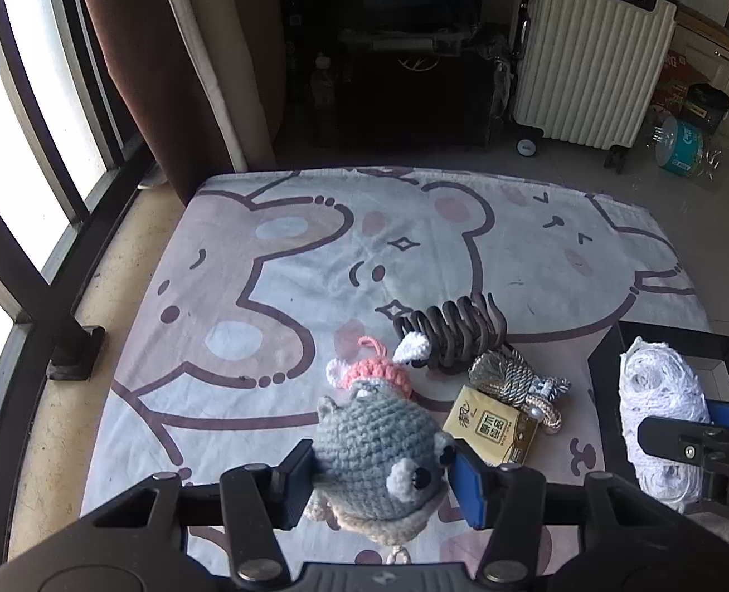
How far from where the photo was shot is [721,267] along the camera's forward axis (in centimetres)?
73.0

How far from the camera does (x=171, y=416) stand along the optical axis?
356 millimetres

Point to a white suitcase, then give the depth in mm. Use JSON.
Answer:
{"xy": [590, 52], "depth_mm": 719}

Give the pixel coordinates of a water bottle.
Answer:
[683, 147]

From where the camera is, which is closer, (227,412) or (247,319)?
(227,412)

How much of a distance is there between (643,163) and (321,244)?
3.487 ft

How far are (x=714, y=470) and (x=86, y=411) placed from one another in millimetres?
572

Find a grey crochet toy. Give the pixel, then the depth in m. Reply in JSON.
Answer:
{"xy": [376, 460], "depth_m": 0.121}

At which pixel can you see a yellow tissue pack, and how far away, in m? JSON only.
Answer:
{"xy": [492, 430], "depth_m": 0.311}

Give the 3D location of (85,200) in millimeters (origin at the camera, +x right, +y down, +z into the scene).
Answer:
(-410, -156, 503)

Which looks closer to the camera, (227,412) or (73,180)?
(227,412)

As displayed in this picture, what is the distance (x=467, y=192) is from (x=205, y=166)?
38.2 centimetres

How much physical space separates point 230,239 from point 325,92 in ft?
1.622

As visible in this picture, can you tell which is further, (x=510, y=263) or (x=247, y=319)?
(x=510, y=263)

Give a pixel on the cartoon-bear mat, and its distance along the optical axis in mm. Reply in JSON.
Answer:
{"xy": [440, 246], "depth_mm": 484}

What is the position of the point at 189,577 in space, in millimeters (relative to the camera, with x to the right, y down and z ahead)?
(-29, 43, 50)

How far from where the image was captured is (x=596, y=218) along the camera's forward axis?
528 mm

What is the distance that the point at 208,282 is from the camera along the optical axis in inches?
18.17

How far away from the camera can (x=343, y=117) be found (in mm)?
851

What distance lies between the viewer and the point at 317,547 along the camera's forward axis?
0.914 ft

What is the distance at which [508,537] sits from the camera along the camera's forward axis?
6.3 centimetres

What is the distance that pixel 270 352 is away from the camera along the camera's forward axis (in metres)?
0.395
